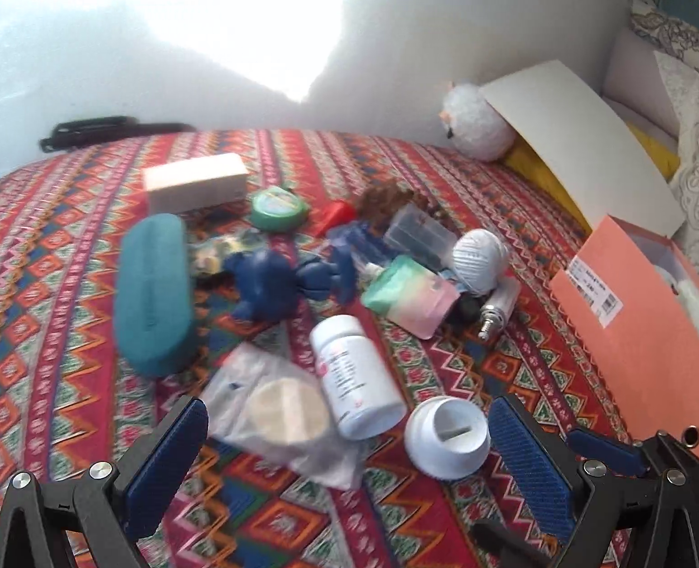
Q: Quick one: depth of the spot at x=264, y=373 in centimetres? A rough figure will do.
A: 19 cm
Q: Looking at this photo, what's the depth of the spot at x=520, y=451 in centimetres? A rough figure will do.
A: 7 cm
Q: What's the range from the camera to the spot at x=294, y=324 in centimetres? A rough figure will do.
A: 22 cm
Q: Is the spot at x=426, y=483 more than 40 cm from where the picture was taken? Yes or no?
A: no
